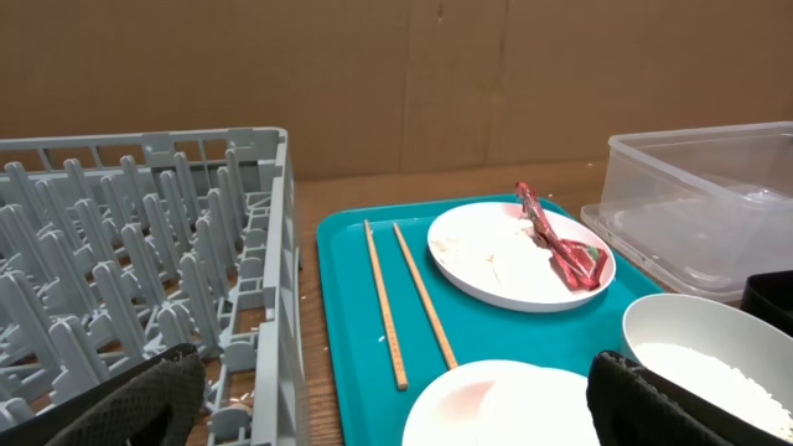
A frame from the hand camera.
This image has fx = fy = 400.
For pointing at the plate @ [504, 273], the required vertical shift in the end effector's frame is down.
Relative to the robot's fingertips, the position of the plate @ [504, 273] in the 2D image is higher.
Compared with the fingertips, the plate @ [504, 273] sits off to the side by 10.5 centimeters to the right.
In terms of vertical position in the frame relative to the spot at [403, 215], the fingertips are further down.
